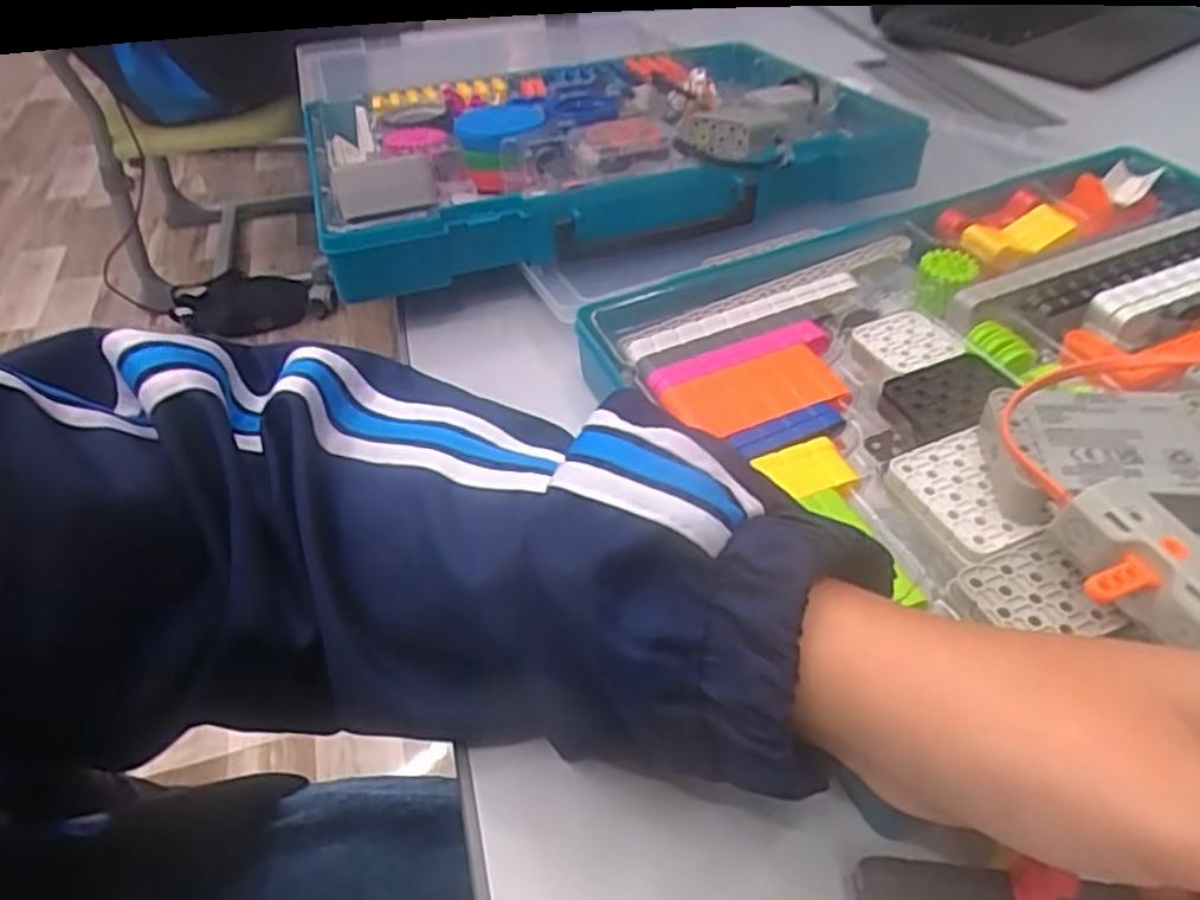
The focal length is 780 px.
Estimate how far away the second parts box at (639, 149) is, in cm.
51.4
